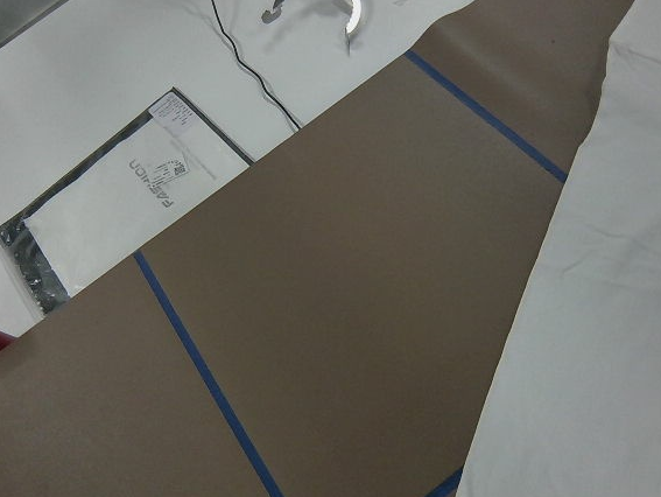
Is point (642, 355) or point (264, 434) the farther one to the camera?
point (264, 434)

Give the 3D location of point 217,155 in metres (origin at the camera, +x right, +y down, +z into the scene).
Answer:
(-0.165, -0.135, 0.795)

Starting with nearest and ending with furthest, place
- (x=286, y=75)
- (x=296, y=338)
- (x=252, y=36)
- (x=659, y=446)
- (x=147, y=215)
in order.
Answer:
1. (x=659, y=446)
2. (x=296, y=338)
3. (x=147, y=215)
4. (x=286, y=75)
5. (x=252, y=36)

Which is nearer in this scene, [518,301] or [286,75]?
[518,301]

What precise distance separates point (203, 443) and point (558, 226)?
0.40 metres

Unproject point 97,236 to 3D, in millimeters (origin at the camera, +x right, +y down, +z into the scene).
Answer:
(-335, -17, 780)

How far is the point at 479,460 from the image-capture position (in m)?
0.45

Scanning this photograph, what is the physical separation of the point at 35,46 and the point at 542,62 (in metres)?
0.90

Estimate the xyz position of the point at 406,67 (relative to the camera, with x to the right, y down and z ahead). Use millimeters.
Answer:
(90, -215, 649)

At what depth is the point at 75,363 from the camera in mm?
582

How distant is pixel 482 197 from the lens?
1.813 feet

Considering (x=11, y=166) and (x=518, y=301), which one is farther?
(x=11, y=166)

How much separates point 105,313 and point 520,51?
55.1cm

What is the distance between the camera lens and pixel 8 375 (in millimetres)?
595

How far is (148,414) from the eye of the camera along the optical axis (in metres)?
0.54

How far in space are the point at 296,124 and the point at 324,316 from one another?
351 mm

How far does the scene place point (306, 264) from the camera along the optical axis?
0.57 m

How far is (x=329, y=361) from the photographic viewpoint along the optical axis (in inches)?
20.34

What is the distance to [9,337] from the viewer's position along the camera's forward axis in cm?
69.3

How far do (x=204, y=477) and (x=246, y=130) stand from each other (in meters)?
0.49

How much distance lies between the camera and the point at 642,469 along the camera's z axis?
41.8cm

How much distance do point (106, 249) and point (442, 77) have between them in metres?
0.51

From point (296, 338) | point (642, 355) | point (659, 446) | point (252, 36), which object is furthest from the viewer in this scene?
point (252, 36)
